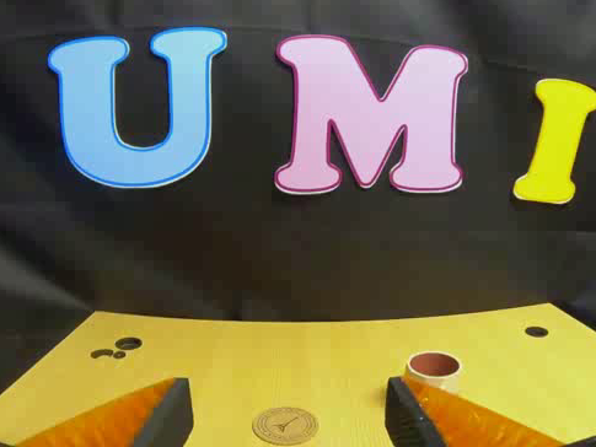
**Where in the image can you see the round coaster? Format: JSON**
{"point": [285, 425]}

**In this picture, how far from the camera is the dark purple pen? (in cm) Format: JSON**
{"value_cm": null}

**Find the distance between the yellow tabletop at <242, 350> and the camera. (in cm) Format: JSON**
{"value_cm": 68.8}

